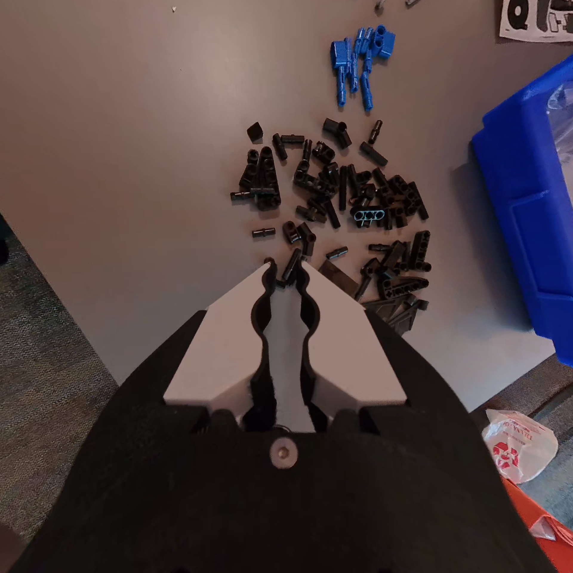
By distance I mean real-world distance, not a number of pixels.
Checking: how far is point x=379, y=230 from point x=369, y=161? I'd say 5cm.
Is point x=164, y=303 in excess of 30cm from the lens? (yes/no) No.
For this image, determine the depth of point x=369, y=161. 18cm.
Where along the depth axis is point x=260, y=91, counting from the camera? That's 16cm.
